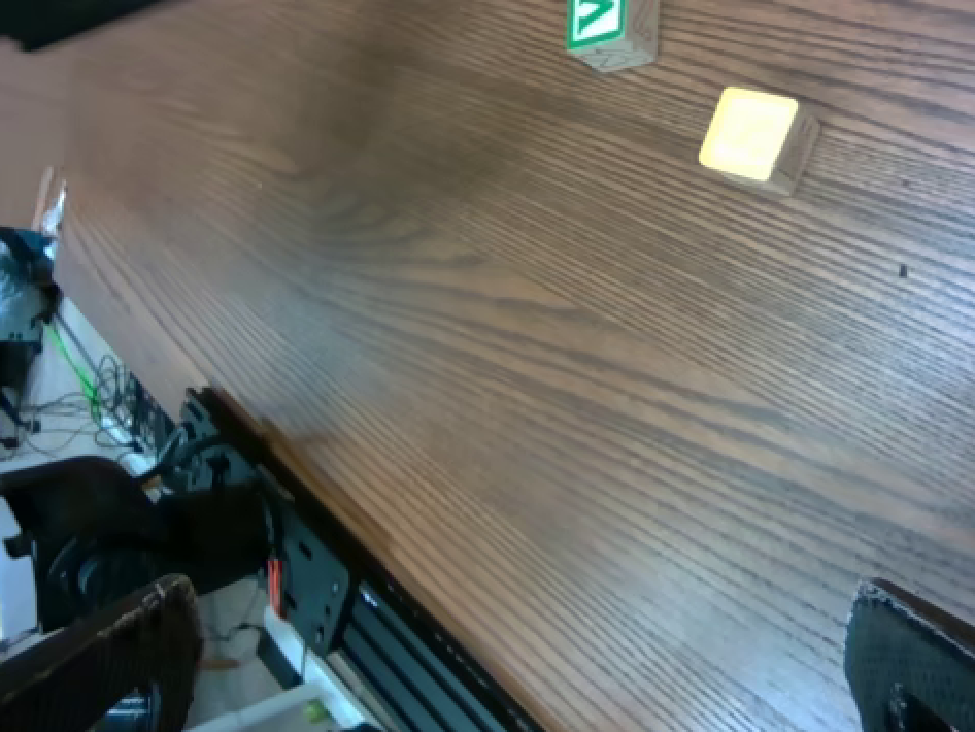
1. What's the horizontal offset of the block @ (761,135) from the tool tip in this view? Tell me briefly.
87 millimeters to the right, approximately.
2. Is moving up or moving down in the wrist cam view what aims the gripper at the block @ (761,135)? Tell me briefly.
Up in the wrist-cam view.
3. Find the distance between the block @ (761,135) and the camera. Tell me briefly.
242 millimeters from the camera.
